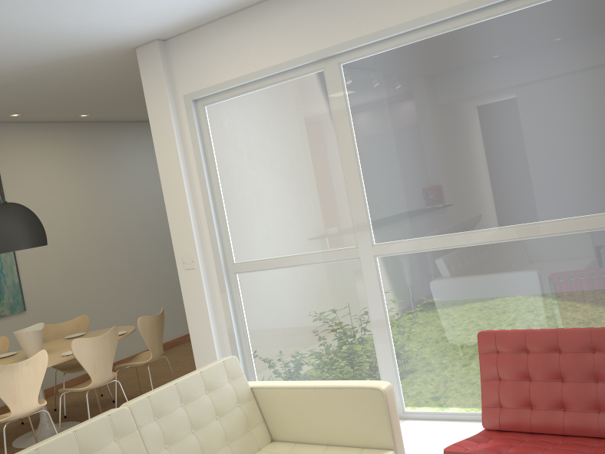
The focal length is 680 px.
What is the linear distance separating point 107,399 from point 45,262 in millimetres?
1872

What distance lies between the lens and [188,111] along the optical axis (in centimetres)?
555

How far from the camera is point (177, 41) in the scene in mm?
5518

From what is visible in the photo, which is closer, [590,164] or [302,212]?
[590,164]

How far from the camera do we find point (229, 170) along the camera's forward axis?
549 cm

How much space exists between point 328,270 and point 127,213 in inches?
189

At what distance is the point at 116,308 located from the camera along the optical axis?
8.76 m

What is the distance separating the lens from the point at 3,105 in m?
6.91

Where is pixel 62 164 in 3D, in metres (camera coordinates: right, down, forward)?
(-2.97, -0.78, 8.35)

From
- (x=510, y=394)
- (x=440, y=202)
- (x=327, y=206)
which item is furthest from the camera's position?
(x=327, y=206)

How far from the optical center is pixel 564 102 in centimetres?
406

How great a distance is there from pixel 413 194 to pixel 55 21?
2730 mm

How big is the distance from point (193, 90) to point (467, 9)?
231 cm

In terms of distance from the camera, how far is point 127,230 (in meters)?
9.09

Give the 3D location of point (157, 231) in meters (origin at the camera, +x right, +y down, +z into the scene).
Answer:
(-2.05, 0.06, 9.54)

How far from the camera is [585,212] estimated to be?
409 centimetres

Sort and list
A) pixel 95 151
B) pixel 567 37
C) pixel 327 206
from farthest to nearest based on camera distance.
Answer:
pixel 95 151, pixel 327 206, pixel 567 37

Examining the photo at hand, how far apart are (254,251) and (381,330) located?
4.03 feet

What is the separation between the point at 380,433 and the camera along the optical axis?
328 centimetres

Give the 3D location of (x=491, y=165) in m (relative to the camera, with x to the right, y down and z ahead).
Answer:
(1.21, -0.39, 4.35)

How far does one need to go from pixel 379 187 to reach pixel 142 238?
5.28 m

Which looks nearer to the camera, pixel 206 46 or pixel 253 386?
pixel 253 386

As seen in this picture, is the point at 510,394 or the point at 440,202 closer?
the point at 510,394
